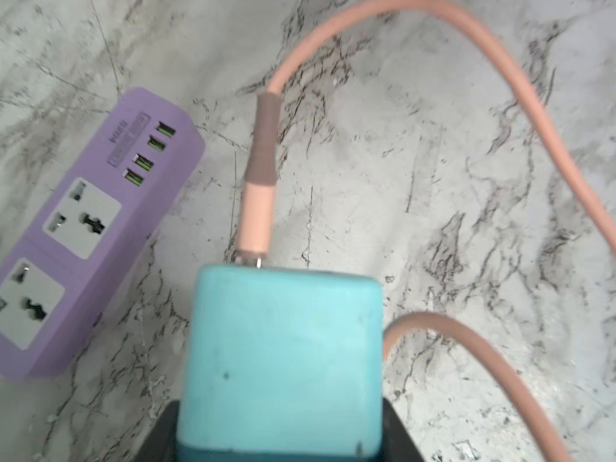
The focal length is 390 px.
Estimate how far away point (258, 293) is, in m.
0.075
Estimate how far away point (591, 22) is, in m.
0.245
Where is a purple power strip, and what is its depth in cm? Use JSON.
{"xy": [84, 238], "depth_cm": 20.2}
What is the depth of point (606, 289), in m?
0.201
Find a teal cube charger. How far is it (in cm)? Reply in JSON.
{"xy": [284, 370], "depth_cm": 7.4}
